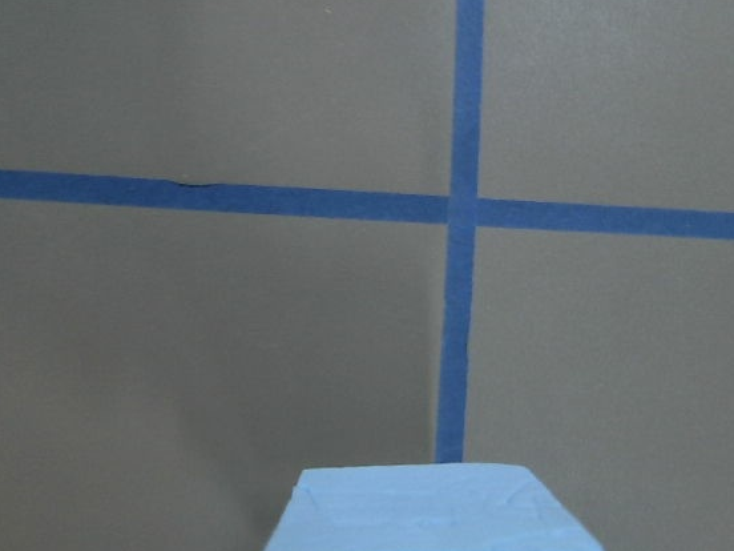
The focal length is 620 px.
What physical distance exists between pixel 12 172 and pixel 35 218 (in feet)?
0.059

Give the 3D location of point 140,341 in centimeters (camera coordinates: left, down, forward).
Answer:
(7.9, 2.3, 21.7)

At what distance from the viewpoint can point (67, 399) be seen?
0.709 ft

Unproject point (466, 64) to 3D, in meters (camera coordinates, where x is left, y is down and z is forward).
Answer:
(-0.035, -0.075, 0.219)

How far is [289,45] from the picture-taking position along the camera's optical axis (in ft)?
0.716

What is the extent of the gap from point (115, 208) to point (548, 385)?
0.165 meters

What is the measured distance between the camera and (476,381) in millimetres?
218

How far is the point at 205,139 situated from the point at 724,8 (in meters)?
0.193

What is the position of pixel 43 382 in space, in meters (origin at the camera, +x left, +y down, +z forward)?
(0.112, 0.037, 0.216)

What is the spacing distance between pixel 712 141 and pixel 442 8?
0.356 ft

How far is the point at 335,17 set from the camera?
0.219m

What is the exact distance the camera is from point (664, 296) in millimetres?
220

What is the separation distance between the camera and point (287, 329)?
0.217 metres

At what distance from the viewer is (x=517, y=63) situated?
219 millimetres

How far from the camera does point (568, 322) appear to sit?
219mm

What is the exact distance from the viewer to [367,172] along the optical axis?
0.716 feet

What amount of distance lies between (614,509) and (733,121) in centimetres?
14.6

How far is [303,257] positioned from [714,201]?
0.489 feet
